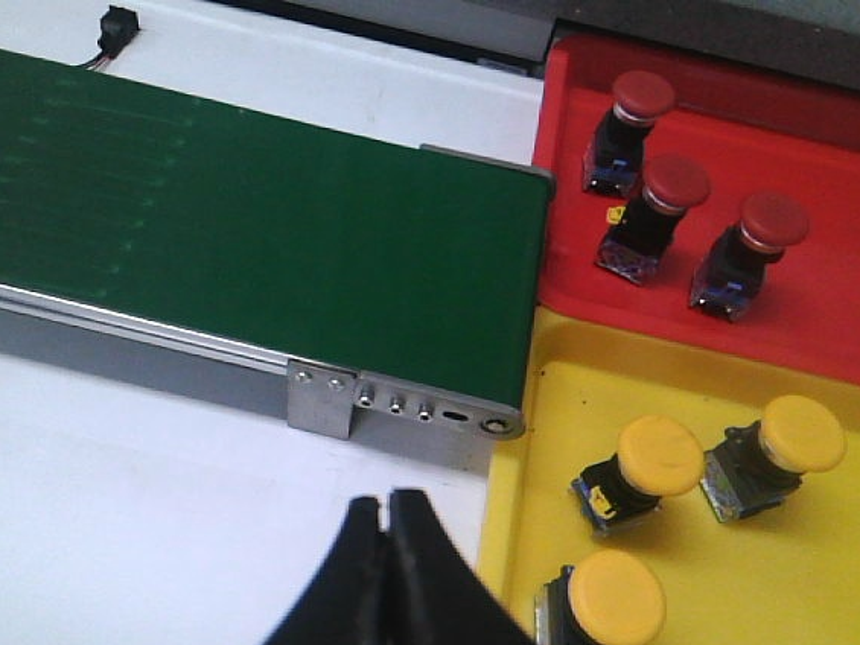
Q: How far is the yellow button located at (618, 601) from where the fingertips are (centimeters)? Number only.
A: 20.8
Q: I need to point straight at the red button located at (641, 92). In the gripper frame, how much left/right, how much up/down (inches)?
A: 5.9 right and 2.2 up
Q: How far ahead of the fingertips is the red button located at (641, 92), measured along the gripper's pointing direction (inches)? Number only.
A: 15.1
